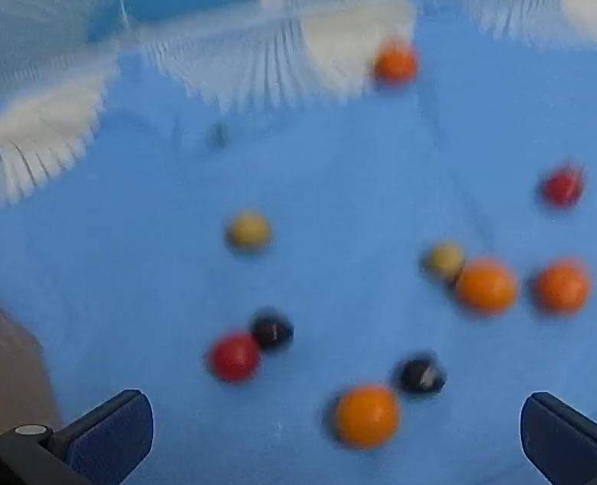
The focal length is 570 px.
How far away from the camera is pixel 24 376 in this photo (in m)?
0.310

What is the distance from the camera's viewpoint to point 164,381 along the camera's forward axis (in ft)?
1.155

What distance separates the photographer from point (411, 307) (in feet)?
1.223

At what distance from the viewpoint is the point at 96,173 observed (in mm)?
435

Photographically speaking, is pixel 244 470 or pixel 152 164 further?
pixel 152 164

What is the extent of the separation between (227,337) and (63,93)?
0.929 ft

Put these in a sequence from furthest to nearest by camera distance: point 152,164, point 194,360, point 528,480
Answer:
1. point 152,164
2. point 194,360
3. point 528,480

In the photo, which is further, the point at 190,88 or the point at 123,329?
the point at 190,88

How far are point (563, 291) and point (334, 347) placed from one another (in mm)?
158

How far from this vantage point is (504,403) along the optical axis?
33.3 centimetres

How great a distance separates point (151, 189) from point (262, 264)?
110 millimetres

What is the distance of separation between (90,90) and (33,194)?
4.19 inches

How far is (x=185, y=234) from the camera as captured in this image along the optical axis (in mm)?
406

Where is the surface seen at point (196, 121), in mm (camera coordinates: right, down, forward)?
(-85, -100, 458)

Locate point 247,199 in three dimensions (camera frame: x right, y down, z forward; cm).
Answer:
(-3.8, -3.2, 42.0)

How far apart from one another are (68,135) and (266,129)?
0.170 meters

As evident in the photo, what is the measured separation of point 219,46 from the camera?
0.495 meters

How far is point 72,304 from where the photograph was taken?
1.254 feet

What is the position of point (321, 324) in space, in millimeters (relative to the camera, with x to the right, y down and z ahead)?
(15, 54, 369)

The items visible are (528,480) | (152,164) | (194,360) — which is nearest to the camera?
(528,480)

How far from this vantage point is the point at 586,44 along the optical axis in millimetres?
512

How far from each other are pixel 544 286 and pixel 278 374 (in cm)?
18.8

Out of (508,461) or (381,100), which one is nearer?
(508,461)
